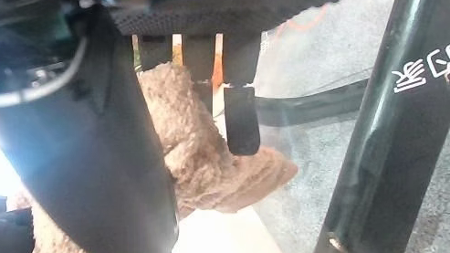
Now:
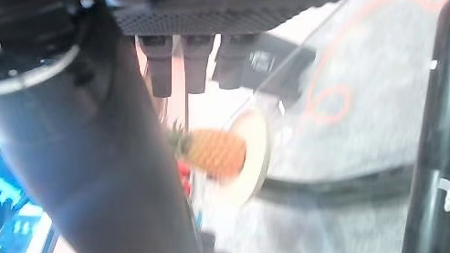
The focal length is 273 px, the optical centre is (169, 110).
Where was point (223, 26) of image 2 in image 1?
on the gripper
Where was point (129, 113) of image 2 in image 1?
on the gripper
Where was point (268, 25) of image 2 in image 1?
on the gripper
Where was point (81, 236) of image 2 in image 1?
on the gripper
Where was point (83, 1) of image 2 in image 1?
on the gripper
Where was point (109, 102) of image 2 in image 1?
on the gripper
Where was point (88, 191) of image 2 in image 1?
on the gripper
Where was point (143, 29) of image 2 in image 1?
on the gripper
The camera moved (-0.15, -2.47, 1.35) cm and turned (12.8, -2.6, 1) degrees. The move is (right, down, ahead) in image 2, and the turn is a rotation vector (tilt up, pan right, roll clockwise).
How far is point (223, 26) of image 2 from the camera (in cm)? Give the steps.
In image 1: it moves with the camera, so can't triangulate
Depth by eye ≈ 7.3 cm
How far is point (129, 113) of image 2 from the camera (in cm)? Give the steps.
In image 1: it moves with the camera, so can't triangulate
Depth by eye ≈ 6.5 cm
